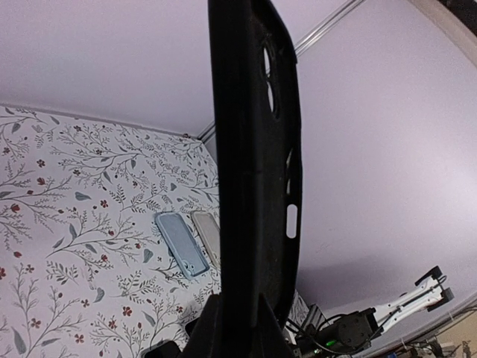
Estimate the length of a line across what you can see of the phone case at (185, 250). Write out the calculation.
Physical size ≈ 15.0 cm
Opposite edges: (165, 213), (199, 275)
Size in pixels = sqrt((199 - 165)^2 + (275 - 213)^2) = 71 px
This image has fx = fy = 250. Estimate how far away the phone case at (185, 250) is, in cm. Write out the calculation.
Distance = focal length * physical size / size in pixels = 250 * 15.0 / 71 = 52.8 cm
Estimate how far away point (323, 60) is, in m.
0.76
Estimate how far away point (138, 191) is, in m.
0.52
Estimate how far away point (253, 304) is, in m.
0.07
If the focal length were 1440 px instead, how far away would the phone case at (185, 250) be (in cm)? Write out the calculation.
Distance = focal length * physical size / size in pixels = 1440 * 15.0 / 71 = 304.2 cm
